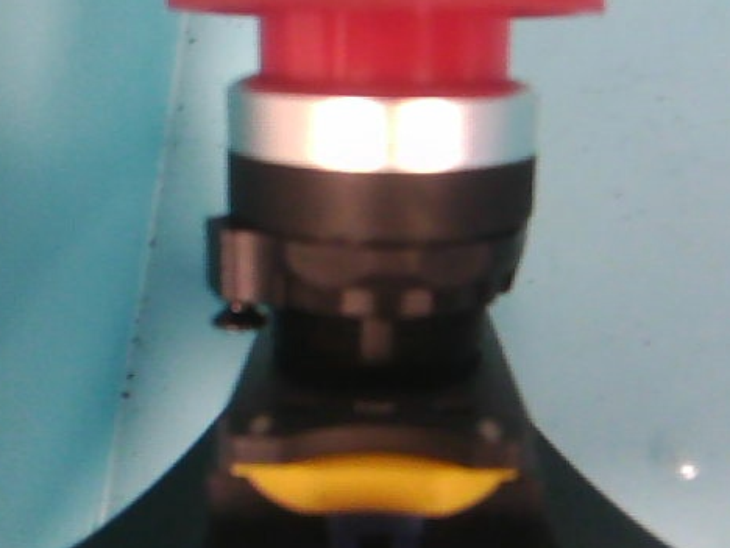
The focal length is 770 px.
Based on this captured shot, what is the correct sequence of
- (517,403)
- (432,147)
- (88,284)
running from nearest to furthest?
1. (432,147)
2. (517,403)
3. (88,284)

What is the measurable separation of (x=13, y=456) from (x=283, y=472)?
0.259 ft

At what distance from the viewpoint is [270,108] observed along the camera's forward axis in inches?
2.80

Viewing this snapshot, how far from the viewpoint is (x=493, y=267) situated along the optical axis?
0.250ft

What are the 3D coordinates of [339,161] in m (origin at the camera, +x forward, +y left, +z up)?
(0.070, 0.002, 0.010)

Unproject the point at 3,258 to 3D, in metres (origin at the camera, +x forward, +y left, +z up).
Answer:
(0.122, 0.057, 0.003)

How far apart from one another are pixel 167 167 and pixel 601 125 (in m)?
0.094

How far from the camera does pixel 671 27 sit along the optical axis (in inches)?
6.38

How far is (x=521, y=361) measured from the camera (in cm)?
16.1

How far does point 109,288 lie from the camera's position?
15.5cm

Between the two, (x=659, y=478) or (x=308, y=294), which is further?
(x=659, y=478)

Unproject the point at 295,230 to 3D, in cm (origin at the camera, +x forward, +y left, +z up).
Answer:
(7.2, 0.7, 0.4)

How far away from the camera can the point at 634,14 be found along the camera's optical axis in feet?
0.533

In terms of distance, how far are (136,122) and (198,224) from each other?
24 mm

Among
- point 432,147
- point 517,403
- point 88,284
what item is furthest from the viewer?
point 88,284

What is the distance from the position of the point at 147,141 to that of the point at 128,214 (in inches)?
0.65

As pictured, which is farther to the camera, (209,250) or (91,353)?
(91,353)

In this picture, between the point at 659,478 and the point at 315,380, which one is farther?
the point at 659,478

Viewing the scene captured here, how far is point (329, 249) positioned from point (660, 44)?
121 millimetres

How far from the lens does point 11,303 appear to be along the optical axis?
0.125 meters

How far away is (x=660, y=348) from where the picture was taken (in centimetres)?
16.0

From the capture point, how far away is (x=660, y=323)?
0.160 metres
